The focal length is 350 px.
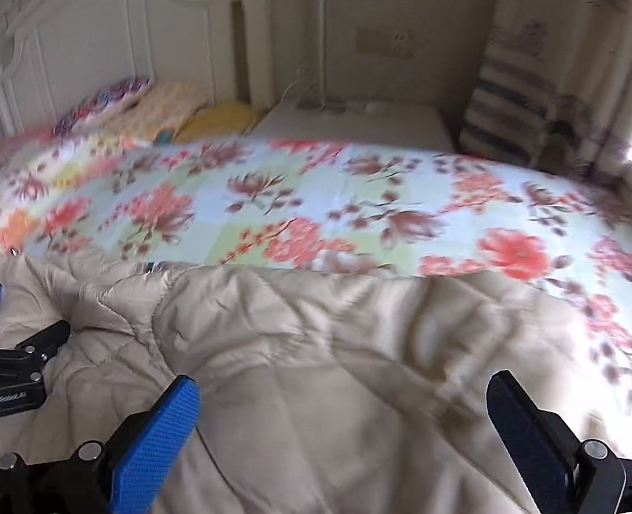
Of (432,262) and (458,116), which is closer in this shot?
(432,262)

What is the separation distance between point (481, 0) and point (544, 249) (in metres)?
0.923

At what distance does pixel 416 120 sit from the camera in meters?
0.890

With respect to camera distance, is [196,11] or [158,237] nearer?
[158,237]

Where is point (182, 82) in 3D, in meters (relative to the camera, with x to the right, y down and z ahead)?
(-0.458, -0.593, 1.003)

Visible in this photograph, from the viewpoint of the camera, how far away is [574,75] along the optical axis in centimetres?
43.6

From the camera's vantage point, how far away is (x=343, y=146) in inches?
16.94

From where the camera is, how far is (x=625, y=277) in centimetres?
25.5

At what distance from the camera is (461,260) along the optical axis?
0.278 meters

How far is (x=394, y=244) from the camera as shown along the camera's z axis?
0.963 ft

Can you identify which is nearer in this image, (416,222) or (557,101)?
(416,222)

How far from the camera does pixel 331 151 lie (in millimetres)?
422

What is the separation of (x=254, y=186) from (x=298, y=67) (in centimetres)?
80.2

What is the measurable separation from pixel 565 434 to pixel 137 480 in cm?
10.7

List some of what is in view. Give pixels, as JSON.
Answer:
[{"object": "jacket", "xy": [343, 388]}]

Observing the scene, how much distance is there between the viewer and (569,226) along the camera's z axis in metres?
0.316

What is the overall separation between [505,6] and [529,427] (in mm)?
885

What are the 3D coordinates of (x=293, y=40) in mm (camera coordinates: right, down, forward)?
(-83, -670, 918)
